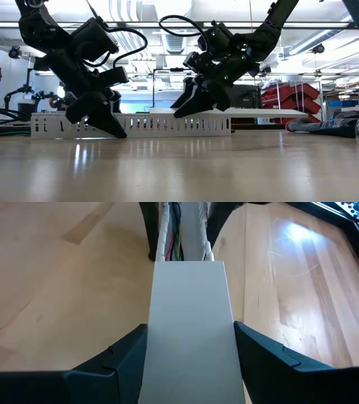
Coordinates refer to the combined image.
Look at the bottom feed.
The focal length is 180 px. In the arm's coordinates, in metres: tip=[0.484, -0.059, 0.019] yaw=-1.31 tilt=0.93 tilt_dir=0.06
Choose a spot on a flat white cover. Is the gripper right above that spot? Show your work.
Flat white cover: pixel (189, 314)
Where the gripper would land: (196, 334)
Offset right in the image ≈ -0.009 m
Offset up in the image ≈ 0.005 m
Image right, in the arm's axes = (cos(yaw), sin(yaw)) = (cos(-1.31), sin(-1.31)) = (0.258, -0.966)
Image up, in the arm's axes = (-sin(yaw), cos(yaw)) = (0.966, 0.258)
Move = offset right × image right + offset up × image up = -0.009 × (0.258, -0.966) + 0.005 × (0.966, 0.258) = (0.003, 0.010) m
Target = tip + move = (0.484, -0.059) + (0.003, 0.010) = (0.487, -0.049) m
Length of the move = √(0.003² + 0.010²) = 0.010 m
Lined up (within 0.02 m)? 0.010 < 0.02, so yes
